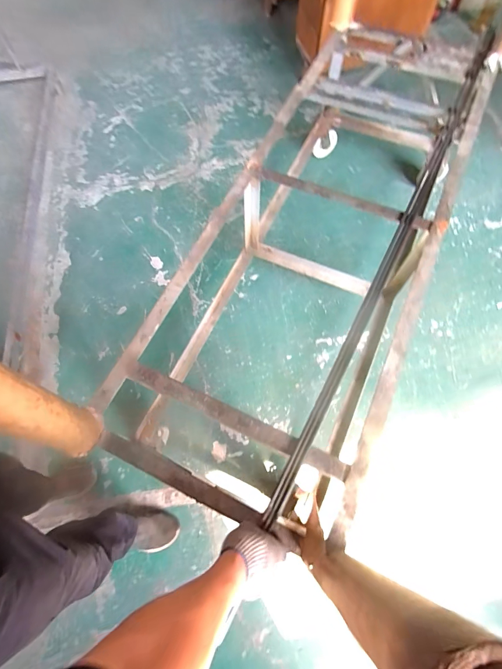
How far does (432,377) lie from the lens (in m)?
1.40

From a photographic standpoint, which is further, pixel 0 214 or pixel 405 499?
pixel 0 214

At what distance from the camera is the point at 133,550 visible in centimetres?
112.7

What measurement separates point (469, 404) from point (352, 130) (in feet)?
4.47

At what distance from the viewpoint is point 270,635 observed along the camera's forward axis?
104.3 centimetres

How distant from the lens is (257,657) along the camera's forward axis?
3.371ft

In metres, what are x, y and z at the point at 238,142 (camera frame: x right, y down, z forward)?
(-0.073, -1.034, 1.877)

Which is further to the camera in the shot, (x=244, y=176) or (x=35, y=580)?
(x=244, y=176)

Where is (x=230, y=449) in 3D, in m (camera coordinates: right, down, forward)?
(-0.080, 0.429, 1.266)

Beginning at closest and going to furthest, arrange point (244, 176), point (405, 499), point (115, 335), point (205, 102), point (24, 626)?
point (24, 626) < point (244, 176) < point (405, 499) < point (115, 335) < point (205, 102)

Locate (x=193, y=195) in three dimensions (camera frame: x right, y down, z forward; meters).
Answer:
(-0.297, -0.702, 1.737)

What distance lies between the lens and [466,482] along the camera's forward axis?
48.69 inches

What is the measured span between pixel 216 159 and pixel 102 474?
5.307 ft

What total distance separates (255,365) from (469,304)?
97.3 cm

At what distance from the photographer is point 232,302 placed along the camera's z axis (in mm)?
1510

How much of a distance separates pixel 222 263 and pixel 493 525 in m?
1.42

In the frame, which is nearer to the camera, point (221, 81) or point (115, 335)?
point (115, 335)

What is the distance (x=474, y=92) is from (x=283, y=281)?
92.7 cm

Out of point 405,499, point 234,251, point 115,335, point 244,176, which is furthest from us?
point 234,251

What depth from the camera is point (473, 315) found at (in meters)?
1.53

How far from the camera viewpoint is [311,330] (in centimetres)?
148.3

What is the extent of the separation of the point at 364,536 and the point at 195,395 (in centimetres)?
88.1

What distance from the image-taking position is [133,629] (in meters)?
0.35
